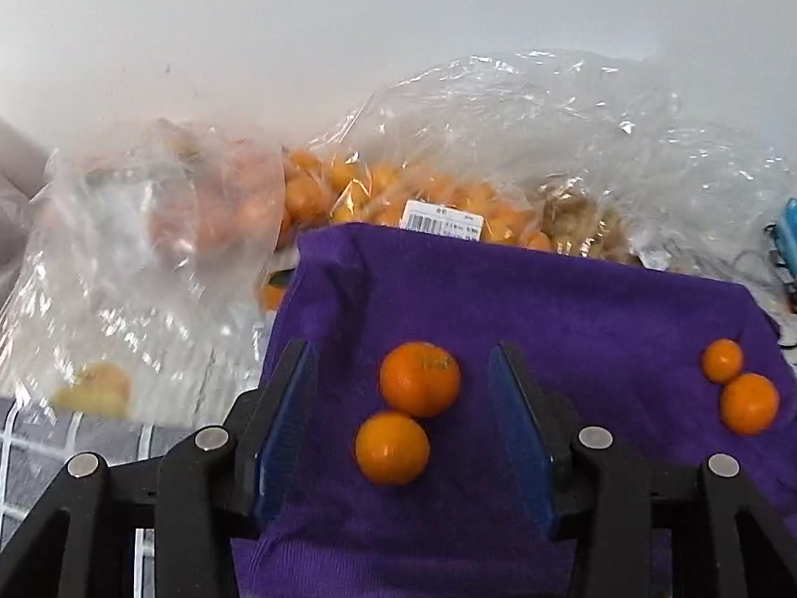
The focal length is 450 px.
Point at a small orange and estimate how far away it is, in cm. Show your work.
Location: (420, 374)
Endpoints: (381, 363), (458, 394)
Size in pixels = √((458 − 381)² + (394 − 363)²) = 83 px
Real size ≈ 4.1 cm
Distance from the camera = focal length × real size ÷ size in pixels = 450 × 4.1 ÷ 83 = 22.2 cm
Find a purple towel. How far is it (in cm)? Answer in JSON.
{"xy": [615, 338], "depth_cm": 28.3}
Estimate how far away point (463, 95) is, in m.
0.31
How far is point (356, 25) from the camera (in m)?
0.34
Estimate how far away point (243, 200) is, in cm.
28.4
